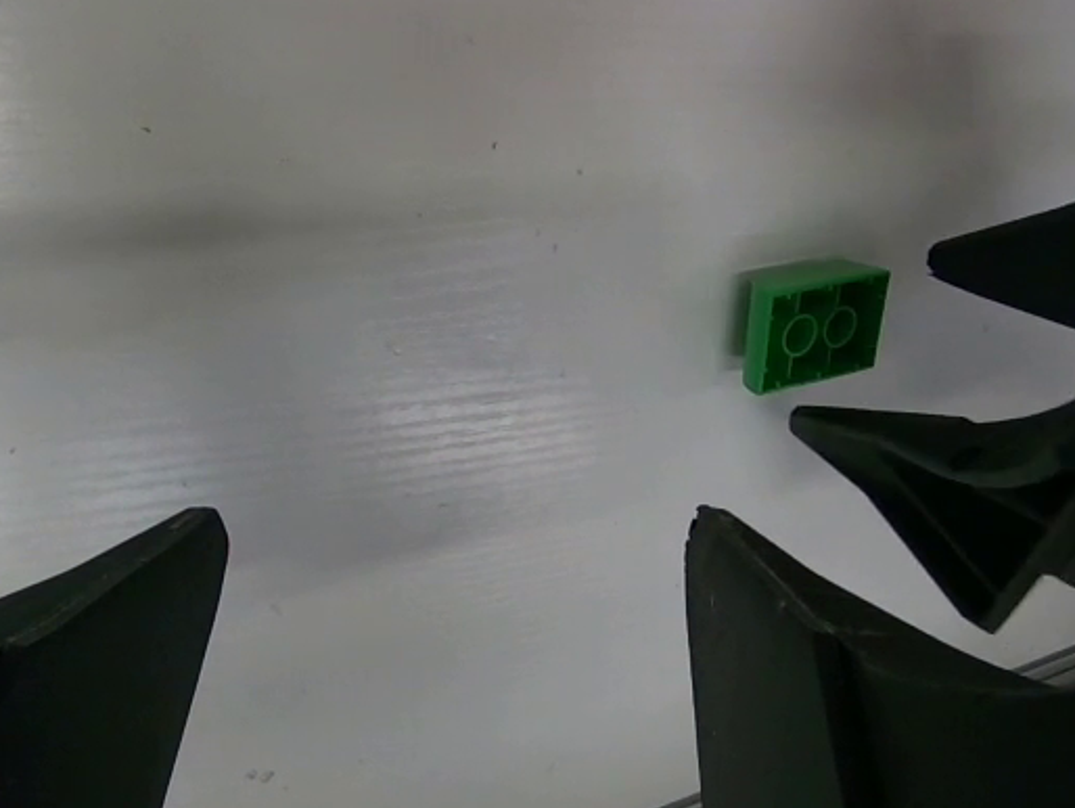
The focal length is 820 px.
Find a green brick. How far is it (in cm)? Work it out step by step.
Location: (814, 317)
Edges: (816, 260), (816, 382)
Span in the image = 382 - 260 = 122 px
Real span ≈ 3.7 cm
Distance = focal length · real span / span in the image = 820 · 3.7 / 122 = 24.9 cm
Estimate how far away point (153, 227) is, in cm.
18.1
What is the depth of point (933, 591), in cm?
36.8
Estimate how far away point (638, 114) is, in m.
0.219
